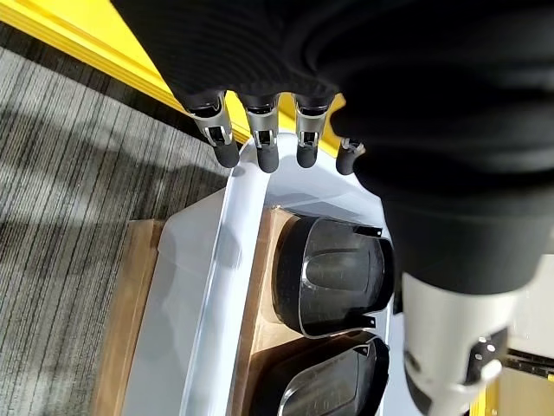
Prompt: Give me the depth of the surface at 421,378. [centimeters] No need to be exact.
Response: 8 cm

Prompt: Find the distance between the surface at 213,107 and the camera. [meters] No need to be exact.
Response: 0.11 m

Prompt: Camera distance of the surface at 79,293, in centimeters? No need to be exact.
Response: 51 cm

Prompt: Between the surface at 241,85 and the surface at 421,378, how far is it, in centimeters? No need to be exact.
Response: 10 cm

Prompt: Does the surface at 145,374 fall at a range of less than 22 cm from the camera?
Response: no

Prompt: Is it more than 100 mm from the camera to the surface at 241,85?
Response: no

